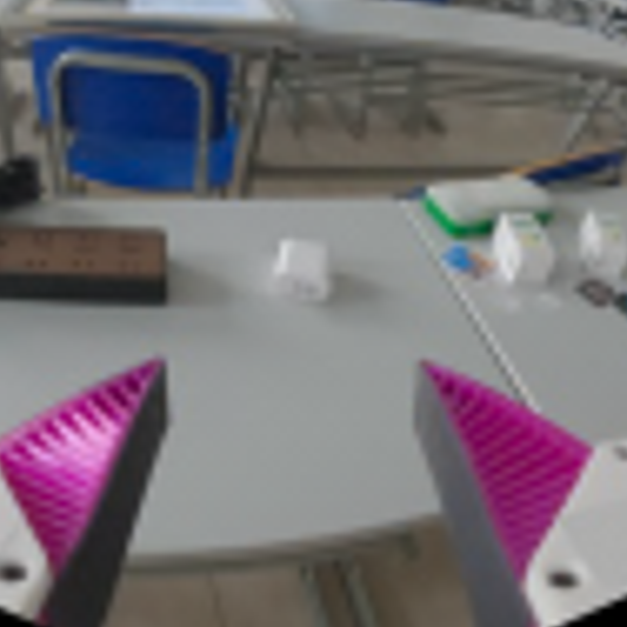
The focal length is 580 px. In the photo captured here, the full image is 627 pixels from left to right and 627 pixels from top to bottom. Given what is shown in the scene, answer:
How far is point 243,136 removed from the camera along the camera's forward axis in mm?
1576

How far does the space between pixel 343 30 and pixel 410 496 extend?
41.01 inches

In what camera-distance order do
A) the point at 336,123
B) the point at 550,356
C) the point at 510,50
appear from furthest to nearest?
the point at 336,123, the point at 510,50, the point at 550,356

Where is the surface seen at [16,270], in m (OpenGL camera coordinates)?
(-0.247, 0.024, -0.446)

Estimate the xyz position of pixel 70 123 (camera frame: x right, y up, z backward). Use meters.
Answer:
(-0.470, 0.343, -1.007)

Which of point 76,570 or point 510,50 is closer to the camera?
point 76,570

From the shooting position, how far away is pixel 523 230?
0.592 metres

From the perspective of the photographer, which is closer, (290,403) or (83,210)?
(290,403)

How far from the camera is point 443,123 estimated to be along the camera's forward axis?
2.720 m

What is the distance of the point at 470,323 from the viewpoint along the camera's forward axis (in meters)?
0.545

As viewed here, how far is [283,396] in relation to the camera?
1.484ft

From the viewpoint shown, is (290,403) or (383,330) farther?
(383,330)

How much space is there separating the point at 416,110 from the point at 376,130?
8.53 inches

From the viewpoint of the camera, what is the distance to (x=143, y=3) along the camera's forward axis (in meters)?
1.079

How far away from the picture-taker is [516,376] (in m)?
0.500

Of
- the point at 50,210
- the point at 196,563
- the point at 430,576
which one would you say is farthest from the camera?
the point at 430,576

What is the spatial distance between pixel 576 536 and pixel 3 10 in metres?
1.260

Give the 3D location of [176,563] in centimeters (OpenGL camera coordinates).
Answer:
(-8.6, -17.3, -35.6)

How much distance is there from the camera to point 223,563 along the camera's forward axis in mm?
370

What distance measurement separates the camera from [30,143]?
2017mm

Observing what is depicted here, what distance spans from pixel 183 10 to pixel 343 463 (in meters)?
1.016

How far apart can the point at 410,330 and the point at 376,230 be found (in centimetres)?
15.1

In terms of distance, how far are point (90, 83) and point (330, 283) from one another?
67.2 centimetres
